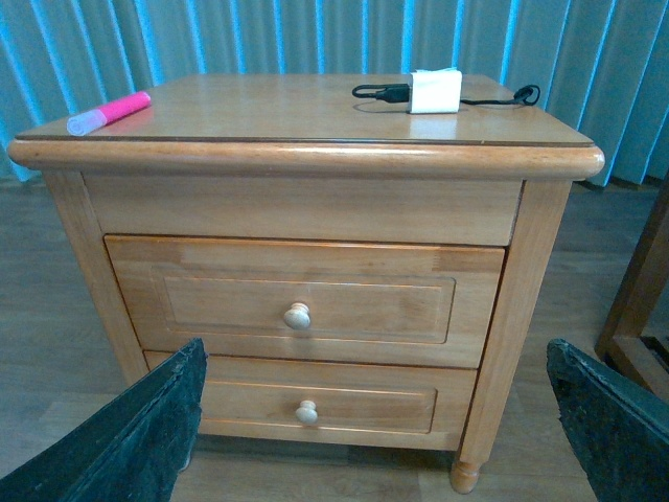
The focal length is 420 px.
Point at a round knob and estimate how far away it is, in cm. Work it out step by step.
Position in the image: (298, 319)
Opposite edges: (296, 302), (296, 328)
Size in pixels = 328 − 302 = 26 px
True size ≈ 2.6 cm
Distance = focal length × true size / size in pixels = 420 × 2.6 / 26 = 42.0 cm
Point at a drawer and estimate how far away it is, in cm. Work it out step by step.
Position in the image: (384, 303)
Opposite edges: (122, 293), (490, 308)
Size in pixels = √((490 − 122)² + (308 − 293)²) = 368 px
True size ≈ 37.3 cm
Distance = focal length × true size / size in pixels = 420 × 37.3 / 368 = 42.6 cm
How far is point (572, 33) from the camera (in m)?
1.237
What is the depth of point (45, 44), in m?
1.321
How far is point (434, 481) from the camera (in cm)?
59.4
